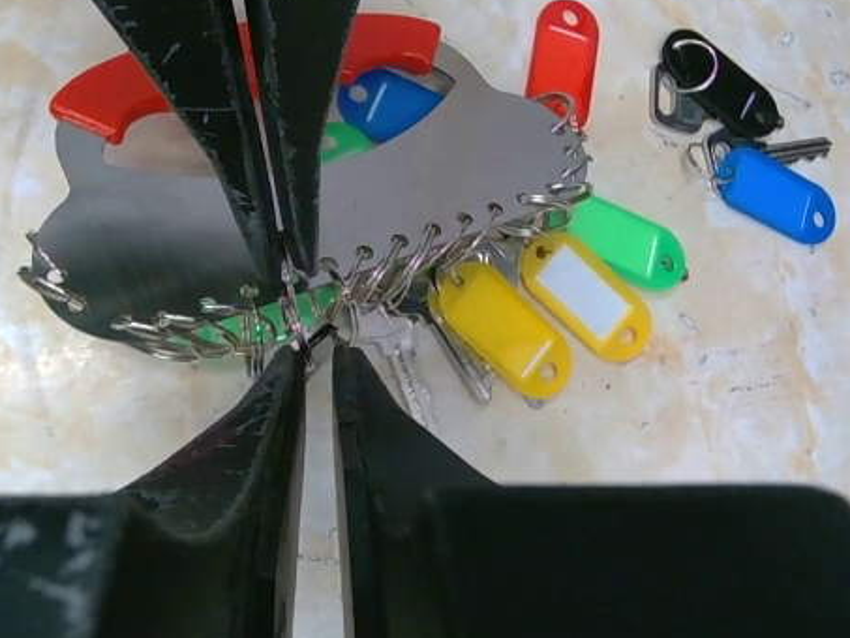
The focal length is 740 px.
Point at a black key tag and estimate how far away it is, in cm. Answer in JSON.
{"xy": [702, 70], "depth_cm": 24.7}
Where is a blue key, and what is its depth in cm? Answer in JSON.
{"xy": [385, 102], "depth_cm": 21.0}
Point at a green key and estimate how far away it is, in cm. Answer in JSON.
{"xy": [644, 252], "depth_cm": 23.1}
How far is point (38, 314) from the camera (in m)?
0.20
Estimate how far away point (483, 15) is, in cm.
23.9
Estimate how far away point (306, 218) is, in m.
0.14
